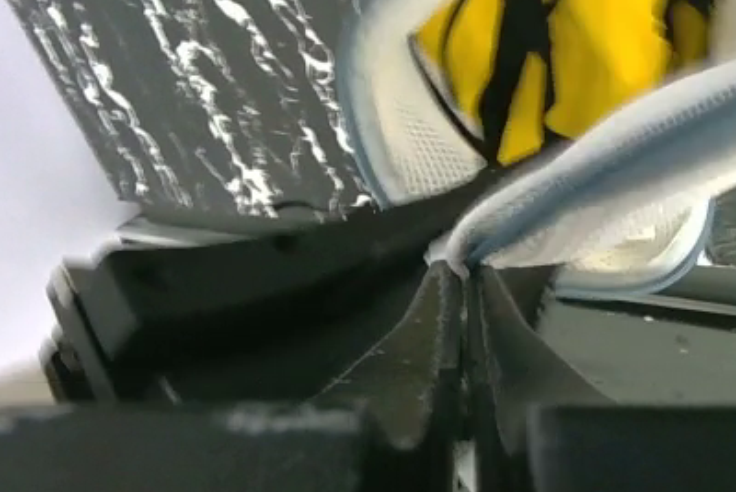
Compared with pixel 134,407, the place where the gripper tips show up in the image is higher.
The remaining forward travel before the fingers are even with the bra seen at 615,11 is 6.2 inches.
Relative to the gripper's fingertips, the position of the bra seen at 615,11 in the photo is higher.
